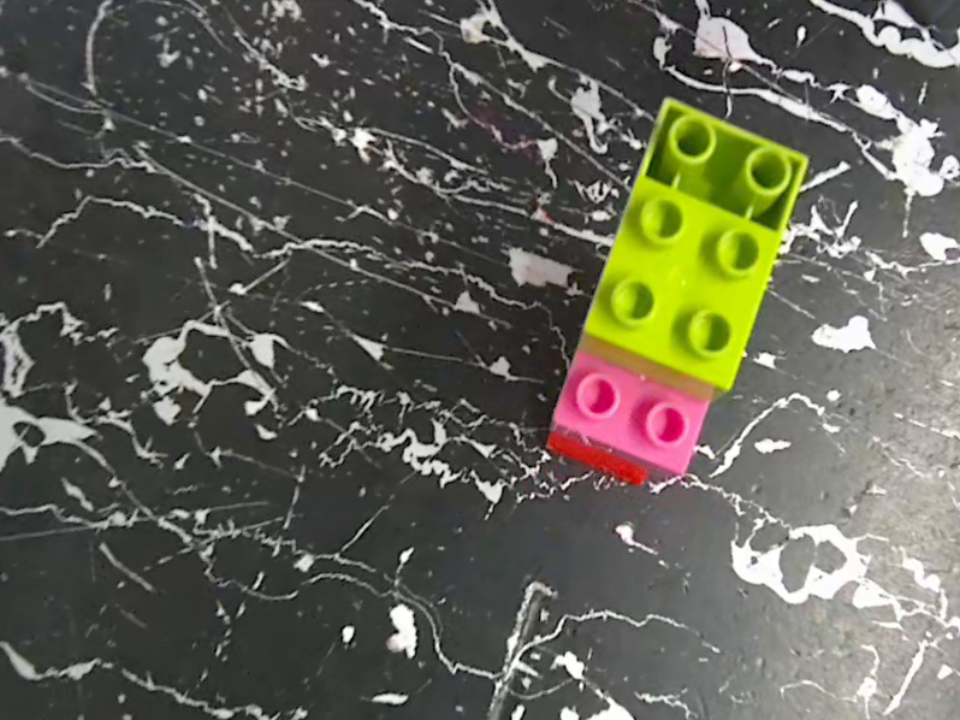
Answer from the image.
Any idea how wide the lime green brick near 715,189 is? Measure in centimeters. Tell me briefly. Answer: 3.0 centimeters wide.
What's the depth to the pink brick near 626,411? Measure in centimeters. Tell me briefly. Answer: 17.5 centimeters, roughly.
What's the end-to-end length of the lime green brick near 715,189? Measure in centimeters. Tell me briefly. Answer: Roughly 4.8 centimeters.
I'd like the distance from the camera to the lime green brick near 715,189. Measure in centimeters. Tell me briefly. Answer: Somewhere near 16.7 centimeters.
